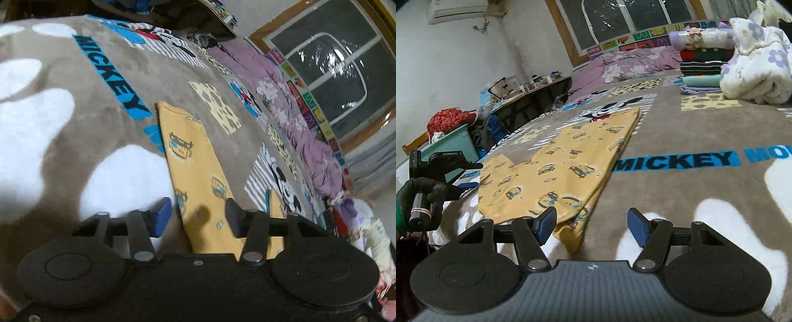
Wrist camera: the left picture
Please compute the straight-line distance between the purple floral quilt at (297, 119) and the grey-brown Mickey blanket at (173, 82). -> approx 141.1 cm
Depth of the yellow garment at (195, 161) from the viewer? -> It's about 20.7 cm away.
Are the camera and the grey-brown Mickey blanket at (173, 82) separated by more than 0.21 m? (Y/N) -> Y.
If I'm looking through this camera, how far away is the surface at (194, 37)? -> It's 130.1 cm away.
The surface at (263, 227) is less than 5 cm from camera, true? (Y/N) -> N.
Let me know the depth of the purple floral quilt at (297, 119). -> 138.0 cm, roughly.
